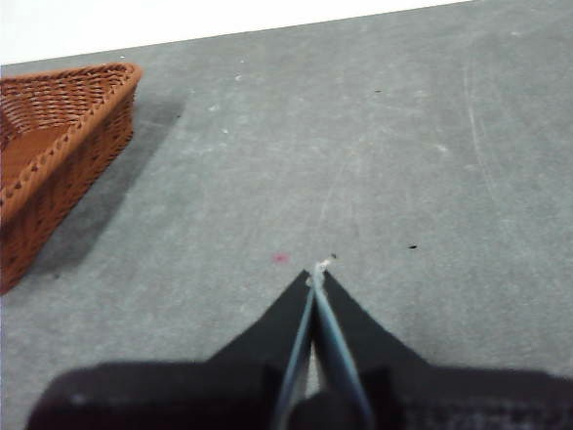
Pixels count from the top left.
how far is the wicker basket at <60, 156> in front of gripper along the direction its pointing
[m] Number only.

0.191

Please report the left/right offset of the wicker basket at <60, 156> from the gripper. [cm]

18.6 to the left

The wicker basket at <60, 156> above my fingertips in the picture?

yes

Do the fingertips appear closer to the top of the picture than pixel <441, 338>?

yes

